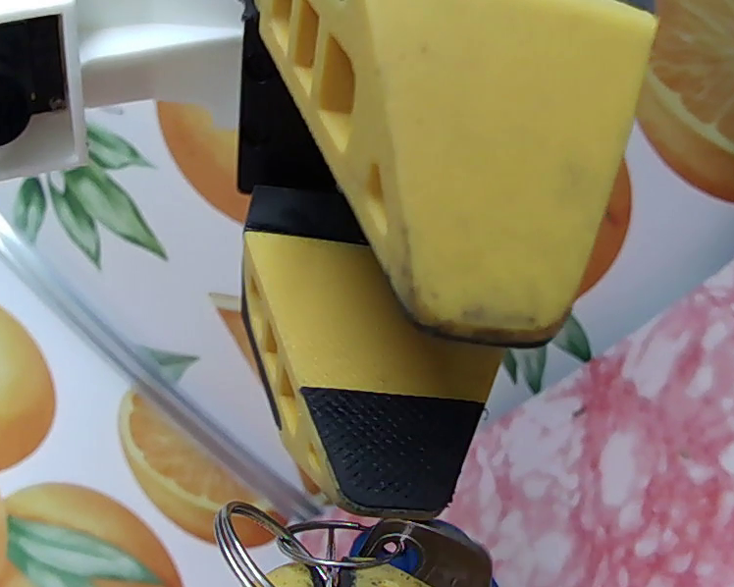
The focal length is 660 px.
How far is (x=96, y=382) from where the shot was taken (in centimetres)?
81.1

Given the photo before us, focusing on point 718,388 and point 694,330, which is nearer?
point 718,388

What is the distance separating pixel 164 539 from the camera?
0.750 metres

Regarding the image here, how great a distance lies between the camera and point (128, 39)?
0.410ft

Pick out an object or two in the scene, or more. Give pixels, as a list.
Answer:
- small split rings (266, 555)
- blue key (406, 559)

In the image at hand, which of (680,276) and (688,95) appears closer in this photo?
(688,95)

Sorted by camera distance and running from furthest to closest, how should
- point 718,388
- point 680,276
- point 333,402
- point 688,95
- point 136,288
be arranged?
point 136,288 → point 680,276 → point 688,95 → point 718,388 → point 333,402

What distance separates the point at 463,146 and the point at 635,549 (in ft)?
1.591

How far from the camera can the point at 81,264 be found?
2.666ft

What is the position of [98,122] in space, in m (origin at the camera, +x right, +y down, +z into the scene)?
(-0.311, -0.198, 0.709)

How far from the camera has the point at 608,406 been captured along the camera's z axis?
61.1 centimetres

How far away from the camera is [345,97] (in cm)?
7.6

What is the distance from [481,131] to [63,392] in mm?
815

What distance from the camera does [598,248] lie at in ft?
2.231

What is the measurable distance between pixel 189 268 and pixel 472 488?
0.417 m

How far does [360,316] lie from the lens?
0.107 metres

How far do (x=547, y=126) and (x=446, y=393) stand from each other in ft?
0.156

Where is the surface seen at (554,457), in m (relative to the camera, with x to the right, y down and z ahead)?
(0.185, 0.162, 0.619)
